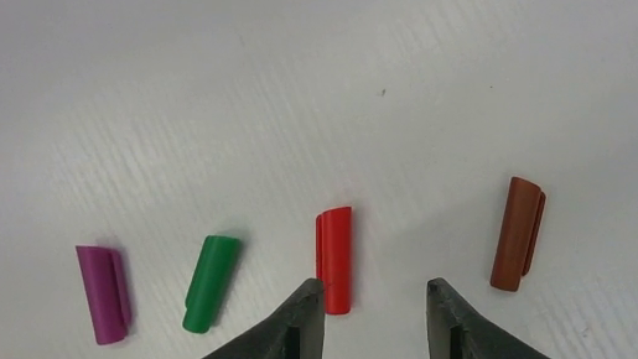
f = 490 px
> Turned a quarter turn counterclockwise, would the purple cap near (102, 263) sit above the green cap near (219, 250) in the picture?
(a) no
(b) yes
(a)
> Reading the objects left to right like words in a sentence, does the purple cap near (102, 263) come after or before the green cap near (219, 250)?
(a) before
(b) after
(a)
